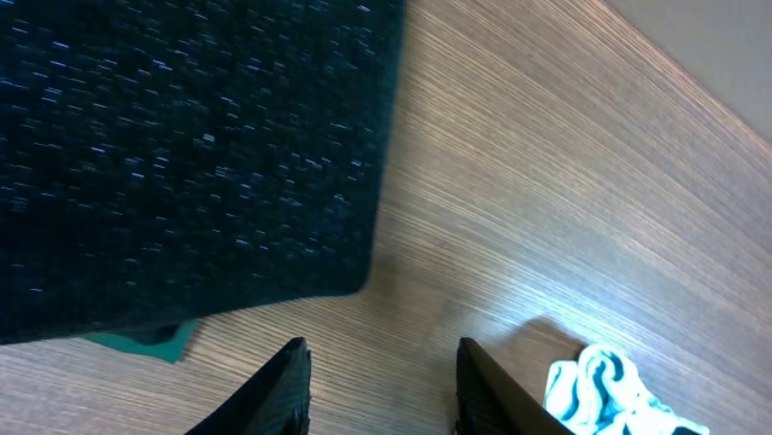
shift to point the jaws at the black knit garment @ (197,109):
5.2 cm to the left, 5.2 cm up
planar TCP move to the cloth @ (598,399):
17.5 cm to the right, 20.2 cm down
forward distance from the gripper tips along the gripper's axis to the black knit garment @ (197,109):
4.0 cm
